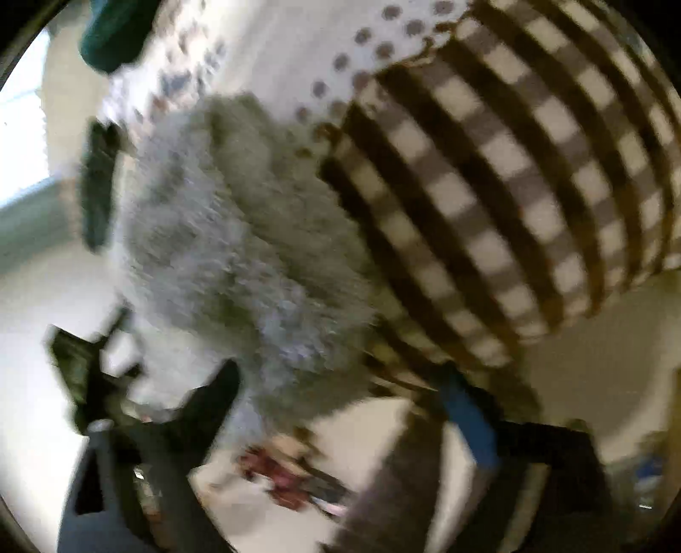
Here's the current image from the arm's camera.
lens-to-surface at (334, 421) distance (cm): 109.8
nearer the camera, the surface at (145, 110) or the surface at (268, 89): surface at (268, 89)
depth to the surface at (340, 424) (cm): 107.9
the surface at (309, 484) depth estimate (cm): 132.4
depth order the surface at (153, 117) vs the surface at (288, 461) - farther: surface at (288, 461)
